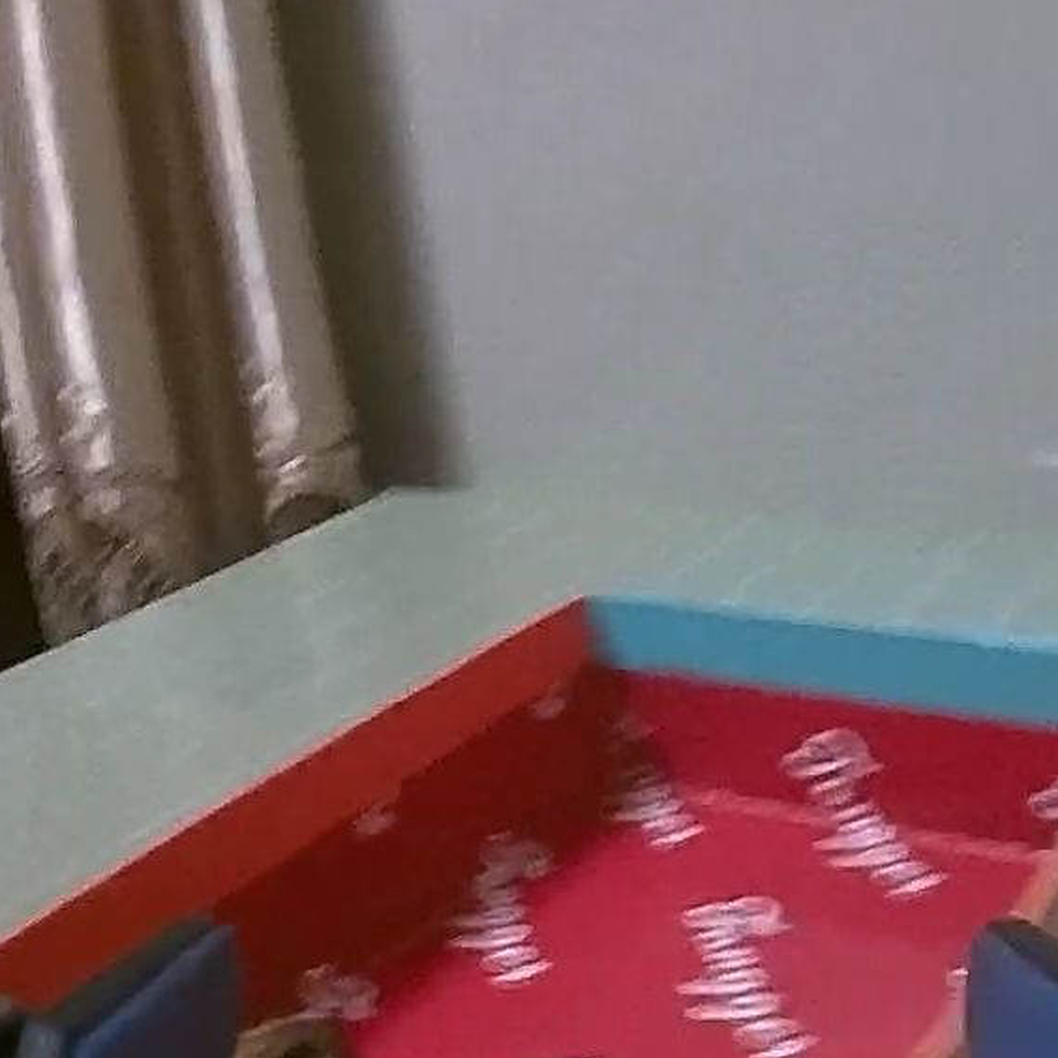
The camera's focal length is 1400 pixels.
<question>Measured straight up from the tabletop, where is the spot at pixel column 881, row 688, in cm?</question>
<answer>4.1</answer>
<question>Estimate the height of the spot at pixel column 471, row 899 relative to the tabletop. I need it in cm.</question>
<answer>0.0</answer>
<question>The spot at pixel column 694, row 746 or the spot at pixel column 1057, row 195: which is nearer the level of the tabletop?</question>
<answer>spot at pixel column 694, row 746</answer>
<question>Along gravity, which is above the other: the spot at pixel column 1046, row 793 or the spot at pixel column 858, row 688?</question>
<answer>spot at pixel column 858, row 688</answer>
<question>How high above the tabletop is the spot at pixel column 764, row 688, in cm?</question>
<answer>3.7</answer>
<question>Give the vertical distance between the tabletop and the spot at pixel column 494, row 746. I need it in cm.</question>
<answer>3.3</answer>
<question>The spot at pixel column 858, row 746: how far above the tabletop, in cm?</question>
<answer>2.4</answer>
